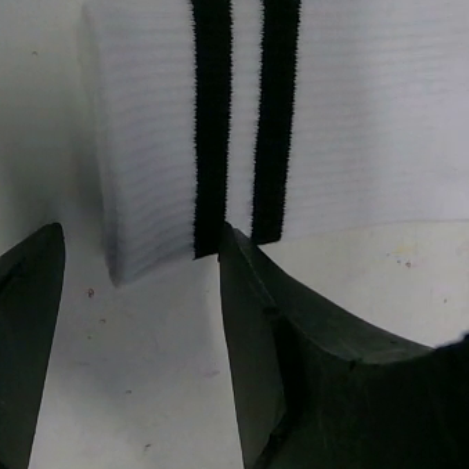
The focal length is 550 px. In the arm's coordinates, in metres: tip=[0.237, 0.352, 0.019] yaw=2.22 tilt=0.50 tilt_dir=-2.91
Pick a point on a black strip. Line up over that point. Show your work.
Black strip: at (210, 8)
Where the gripper would land: (136, 227)
Offset right in the picture ≈ 0.020 m
Offset up in the picture ≈ 0.060 m
Picture right, in the arm's axes = (cos(yaw), sin(yaw)) = (cos(2.22), sin(2.22)) = (-0.605, 0.797)
Picture up, in the arm's axes = (-sin(yaw), cos(yaw)) = (-0.797, -0.605)
Move = offset right * picture right + offset up * picture up = 0.020 * (-0.605, 0.797) + 0.060 * (-0.797, -0.605) = (-0.060, -0.020) m
New position = tip + move = (0.237, 0.352) + (-0.060, -0.020) = (0.177, 0.332) m
Length of the move = sqrt((-0.060)^2 + (-0.020)^2) = 0.063 m
Lined up to begin with (within 0.02 m)? 0.063 >= 0.02, so no
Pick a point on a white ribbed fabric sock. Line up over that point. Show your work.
White ribbed fabric sock: at (439, 105)
Where the gripper would land: (136, 227)
Offset right in the picture ≈ 0.092 m
Offset up in the picture ≈ 0.030 m
Picture right, in the arm's axes = (cos(yaw), sin(yaw)) = (cos(2.22), sin(2.22)) = (-0.605, 0.797)
Picture up, in the arm's axes = (-sin(yaw), cos(yaw)) = (-0.797, -0.605)
Move = offset right * picture right + offset up * picture up = 0.092 * (-0.605, 0.797) + 0.030 * (-0.797, -0.605) = (-0.080, 0.055) m
New position = tip + move = (0.237, 0.352) + (-0.080, 0.055) = (0.157, 0.407) m
Length of the move = sqrt((-0.080)^2 + 0.055^2) = 0.097 m
Lined up to begin with (within 0.02 m)? 0.097 >= 0.02, so no
